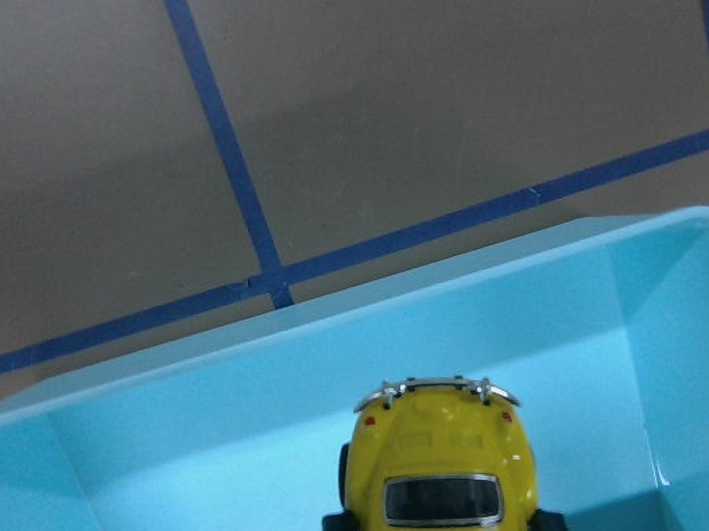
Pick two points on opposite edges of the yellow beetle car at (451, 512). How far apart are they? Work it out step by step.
Actual size ≈ 4.3 cm
Endpoints: (352, 512), (533, 512)
Size in pixels = 533 − 352 = 181 px
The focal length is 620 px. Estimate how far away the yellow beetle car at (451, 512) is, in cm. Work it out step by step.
Depth = focal length × actual size / size in pixels = 620 × 4.3 / 181 = 14.7 cm
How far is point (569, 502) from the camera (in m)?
0.344
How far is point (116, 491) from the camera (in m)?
0.331
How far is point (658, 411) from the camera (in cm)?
31.7
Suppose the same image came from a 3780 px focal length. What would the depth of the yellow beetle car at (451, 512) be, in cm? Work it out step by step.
Depth = focal length × actual size / size in pixels = 3780 × 4.3 / 181 = 89.8 cm
